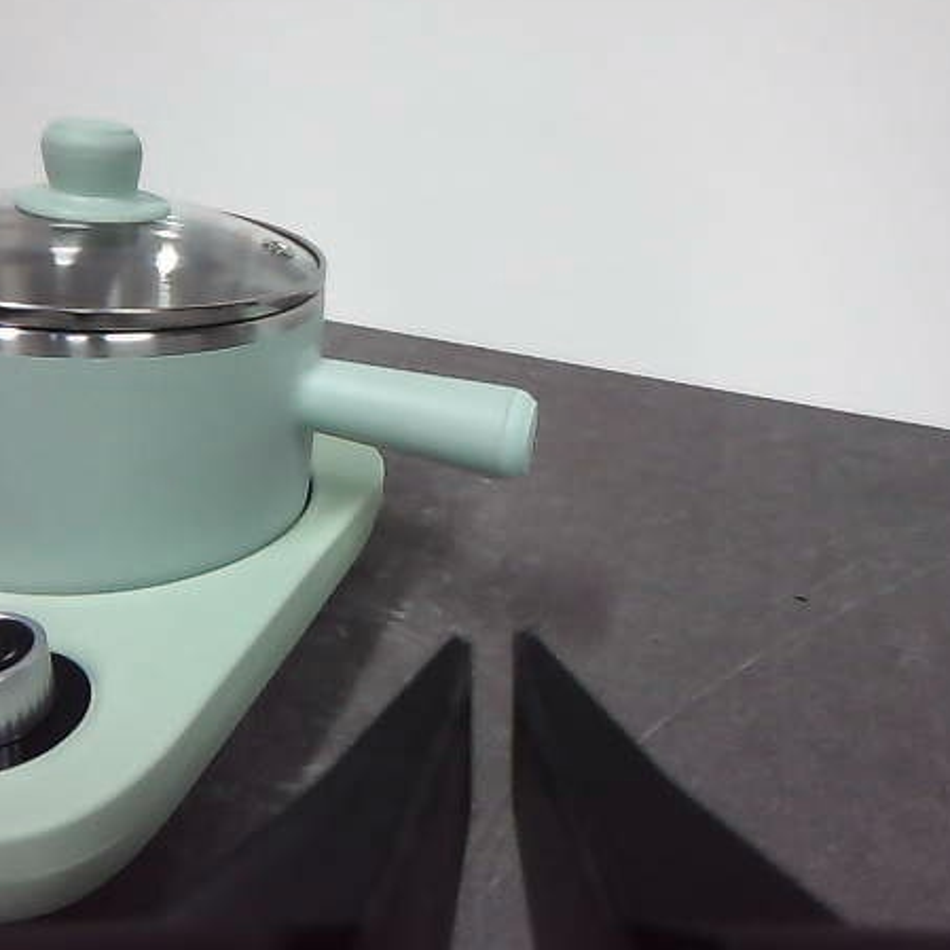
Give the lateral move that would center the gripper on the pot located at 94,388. Left: 11.5 centimetres.
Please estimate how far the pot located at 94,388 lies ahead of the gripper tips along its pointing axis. 16.0 centimetres.
